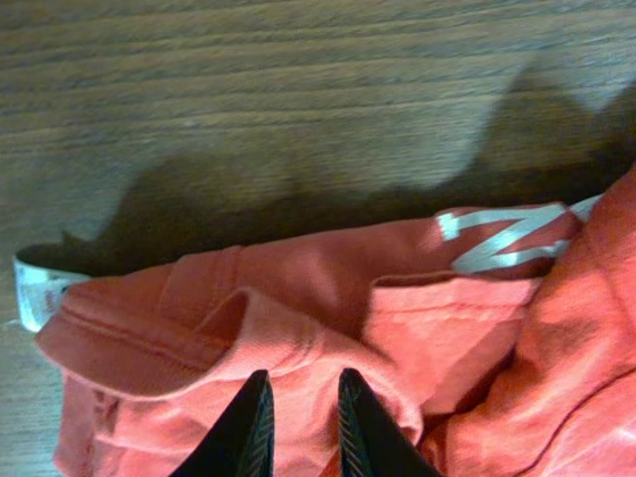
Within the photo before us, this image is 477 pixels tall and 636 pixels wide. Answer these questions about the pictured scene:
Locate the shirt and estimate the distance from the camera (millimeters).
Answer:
[521,330], 145 millimeters

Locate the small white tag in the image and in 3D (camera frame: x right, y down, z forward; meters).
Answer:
[41,288], at (-0.105, 0.019, 0.161)

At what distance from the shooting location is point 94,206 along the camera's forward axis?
15.4 cm

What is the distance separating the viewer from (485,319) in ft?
0.47

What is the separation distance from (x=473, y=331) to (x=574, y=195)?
61mm

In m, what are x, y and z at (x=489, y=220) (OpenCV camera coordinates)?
(0.056, -0.006, 0.143)

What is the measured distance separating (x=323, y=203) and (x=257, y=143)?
0.102 feet

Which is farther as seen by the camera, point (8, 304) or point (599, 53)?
point (8, 304)

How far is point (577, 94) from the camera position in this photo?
13.8 centimetres

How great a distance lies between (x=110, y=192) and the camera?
5.96 inches

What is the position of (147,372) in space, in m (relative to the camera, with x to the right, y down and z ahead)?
(-0.054, 0.042, 0.134)

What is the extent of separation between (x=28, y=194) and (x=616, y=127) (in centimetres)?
20.4

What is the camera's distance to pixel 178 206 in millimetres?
154

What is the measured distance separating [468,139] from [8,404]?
0.752ft

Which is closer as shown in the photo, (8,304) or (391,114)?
(391,114)

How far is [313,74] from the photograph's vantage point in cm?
13.5

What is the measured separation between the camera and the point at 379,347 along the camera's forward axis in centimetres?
14.5

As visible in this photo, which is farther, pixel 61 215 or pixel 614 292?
pixel 61 215

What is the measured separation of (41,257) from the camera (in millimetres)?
163
